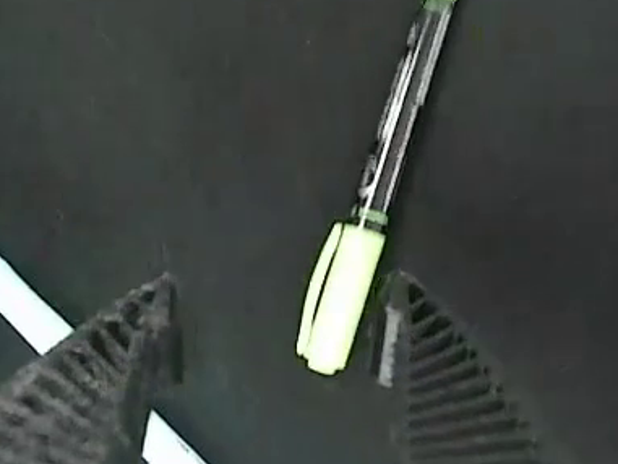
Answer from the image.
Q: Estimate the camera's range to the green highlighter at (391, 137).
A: About 0.214m.
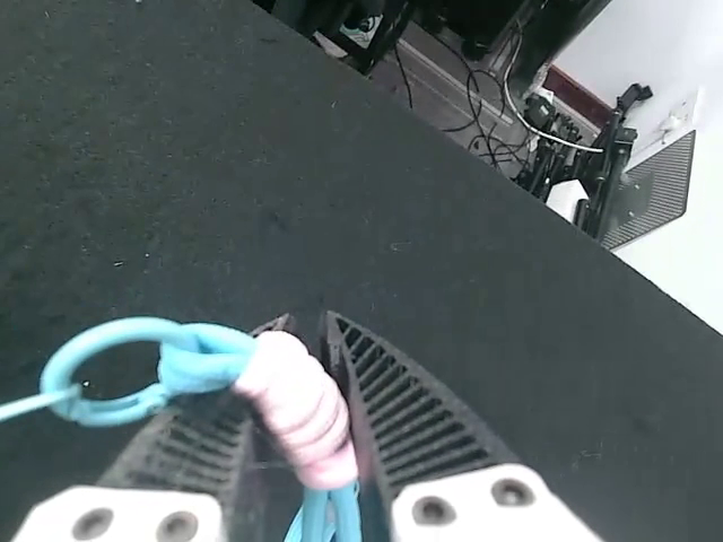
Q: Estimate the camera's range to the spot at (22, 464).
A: About 0.212m.
